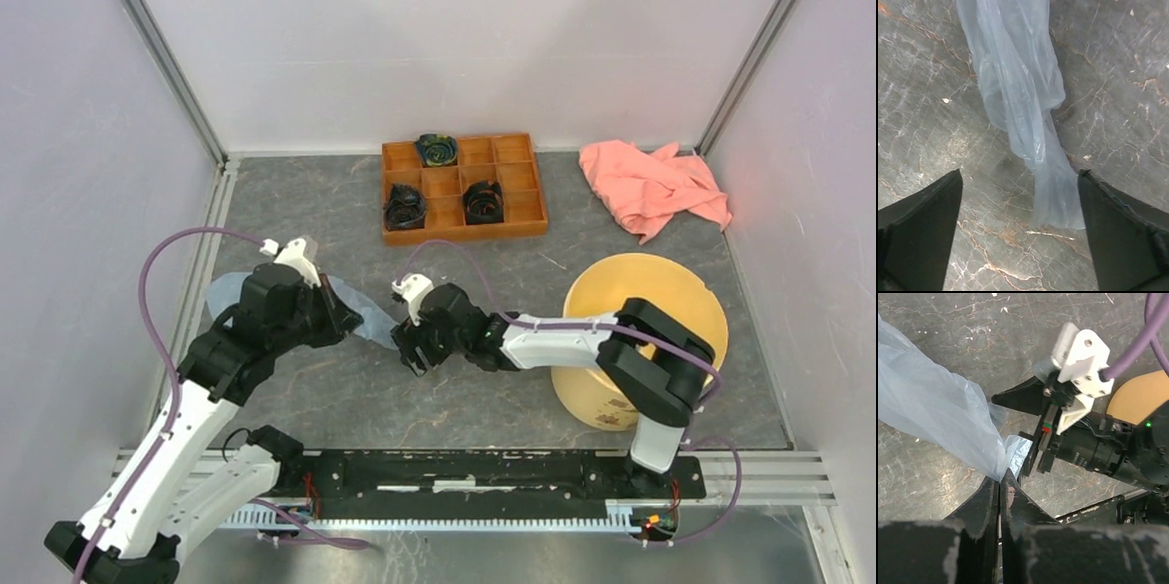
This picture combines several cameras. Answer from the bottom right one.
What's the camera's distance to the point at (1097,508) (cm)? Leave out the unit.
50.3
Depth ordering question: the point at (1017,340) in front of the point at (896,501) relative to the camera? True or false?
false
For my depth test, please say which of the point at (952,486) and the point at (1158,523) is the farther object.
point at (1158,523)
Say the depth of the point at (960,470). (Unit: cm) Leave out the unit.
34.5
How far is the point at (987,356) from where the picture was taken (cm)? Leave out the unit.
35.8
